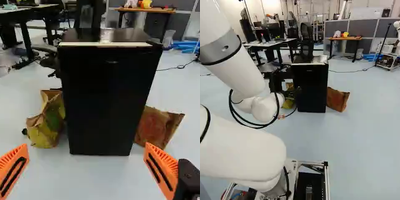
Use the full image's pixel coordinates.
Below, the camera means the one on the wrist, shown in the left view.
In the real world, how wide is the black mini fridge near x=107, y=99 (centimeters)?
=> About 44.3 cm across.
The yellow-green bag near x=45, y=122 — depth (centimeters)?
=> Depth: 113.6 cm.
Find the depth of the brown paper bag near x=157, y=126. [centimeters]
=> The camera is 110.0 cm from the brown paper bag near x=157, y=126.
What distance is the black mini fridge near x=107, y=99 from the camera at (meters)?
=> Approximately 0.795 m.
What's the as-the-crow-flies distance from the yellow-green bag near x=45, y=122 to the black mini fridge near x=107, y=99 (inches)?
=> Roughly 22.1 in in a straight line.
